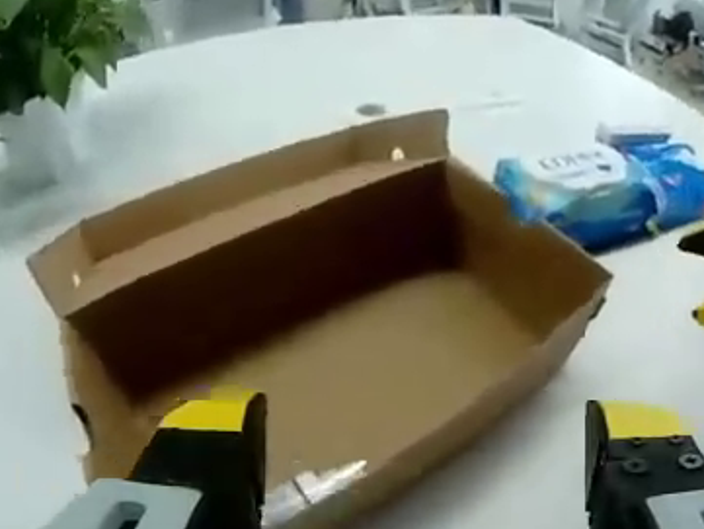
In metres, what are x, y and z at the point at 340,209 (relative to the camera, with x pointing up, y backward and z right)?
(0.036, -0.273, -0.008)

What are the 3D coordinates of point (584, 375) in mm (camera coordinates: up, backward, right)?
(-84, -258, 164)

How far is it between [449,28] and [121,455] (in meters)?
1.057

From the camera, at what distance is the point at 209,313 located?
0.266m

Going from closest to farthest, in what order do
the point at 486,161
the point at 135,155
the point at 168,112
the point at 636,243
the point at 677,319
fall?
the point at 677,319 < the point at 636,243 < the point at 486,161 < the point at 135,155 < the point at 168,112

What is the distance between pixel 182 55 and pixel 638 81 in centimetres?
105.6

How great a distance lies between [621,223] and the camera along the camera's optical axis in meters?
0.328

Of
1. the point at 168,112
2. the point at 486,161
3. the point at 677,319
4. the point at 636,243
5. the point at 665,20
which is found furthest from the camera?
the point at 665,20

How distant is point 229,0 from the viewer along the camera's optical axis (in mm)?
1490

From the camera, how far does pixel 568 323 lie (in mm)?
194

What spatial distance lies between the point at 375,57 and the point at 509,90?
270 millimetres

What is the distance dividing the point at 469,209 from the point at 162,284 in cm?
21.8

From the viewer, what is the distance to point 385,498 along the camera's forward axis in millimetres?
212

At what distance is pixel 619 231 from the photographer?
1.096 feet

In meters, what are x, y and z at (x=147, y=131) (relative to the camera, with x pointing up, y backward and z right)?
(0.187, -0.544, -0.314)

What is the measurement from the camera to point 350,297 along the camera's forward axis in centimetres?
31.9

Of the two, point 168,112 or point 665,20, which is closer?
point 168,112

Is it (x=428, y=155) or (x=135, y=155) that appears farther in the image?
(x=135, y=155)

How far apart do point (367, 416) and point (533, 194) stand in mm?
229

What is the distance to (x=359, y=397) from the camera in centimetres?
26.2

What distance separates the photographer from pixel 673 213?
1.128 ft

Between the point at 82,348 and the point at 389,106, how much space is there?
49.4cm

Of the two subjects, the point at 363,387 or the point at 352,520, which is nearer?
the point at 352,520
